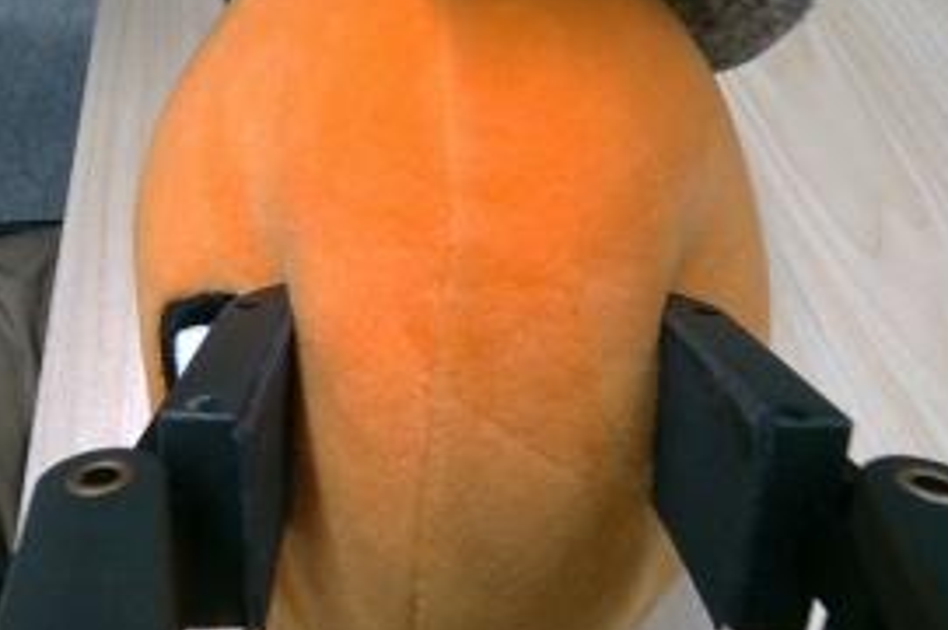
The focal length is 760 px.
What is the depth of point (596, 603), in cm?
8.8
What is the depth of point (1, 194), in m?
1.090
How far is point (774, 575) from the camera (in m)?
0.071
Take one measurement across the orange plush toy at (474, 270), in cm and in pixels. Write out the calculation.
True size ≈ 9.6 cm
Edges: (139, 221), (765, 314)
Apparent size = √((765 - 139)² + (314 - 221)²) = 633 px
